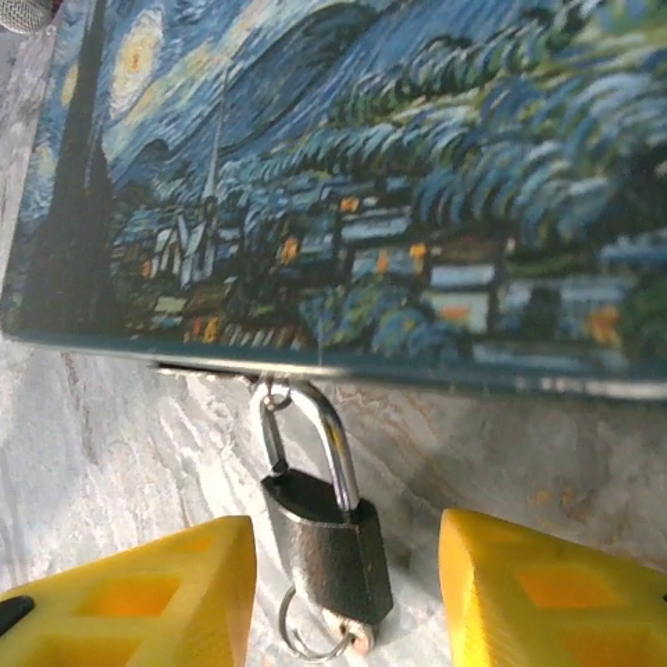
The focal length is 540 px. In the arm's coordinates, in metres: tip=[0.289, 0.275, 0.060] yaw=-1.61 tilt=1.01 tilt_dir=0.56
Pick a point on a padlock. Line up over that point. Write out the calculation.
Padlock: pixel (327, 528)
Going straight down, the gripper lands at: (471, 532)
Offset right in the picture ~ -0.016 m
Offset up in the picture ~ 0.001 m
Picture right, in the arm's axes = (cos(yaw), sin(yaw)) = (cos(-1.61), sin(-1.61)) = (-0.039, -0.999)
Picture up, in the arm's axes = (-sin(yaw), cos(yaw)) = (0.999, -0.039)
Move = offset right * picture right + offset up * picture up = -0.016 * (-0.039, -0.999) + 0.001 * (0.999, -0.039) = (0.002, 0.016) m
Goal = tip + move = (0.289, 0.275) + (0.002, 0.016) = (0.291, 0.291) m
Distance to move = sqrt(0.002**2 + 0.016**2) = 0.016 m
Already lined up (within 0.02 m)? 0.016 < 0.02, so yes
